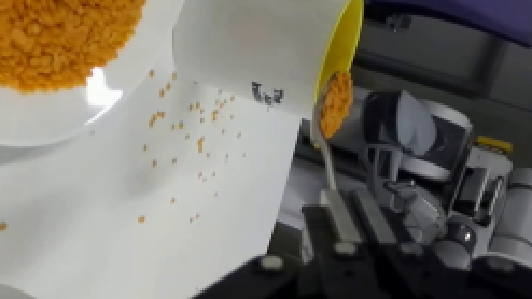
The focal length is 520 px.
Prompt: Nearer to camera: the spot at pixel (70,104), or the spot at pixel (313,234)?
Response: the spot at pixel (313,234)

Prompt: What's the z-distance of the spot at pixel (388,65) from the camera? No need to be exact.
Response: 272 cm

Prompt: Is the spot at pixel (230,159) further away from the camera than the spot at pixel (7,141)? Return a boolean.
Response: true

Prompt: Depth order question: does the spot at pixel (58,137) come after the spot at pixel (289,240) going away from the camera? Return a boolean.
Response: false

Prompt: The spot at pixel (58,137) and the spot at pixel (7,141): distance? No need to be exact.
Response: 3 cm

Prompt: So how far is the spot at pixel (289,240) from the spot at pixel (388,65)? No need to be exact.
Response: 104 cm

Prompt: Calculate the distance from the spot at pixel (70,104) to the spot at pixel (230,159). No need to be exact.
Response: 27 cm

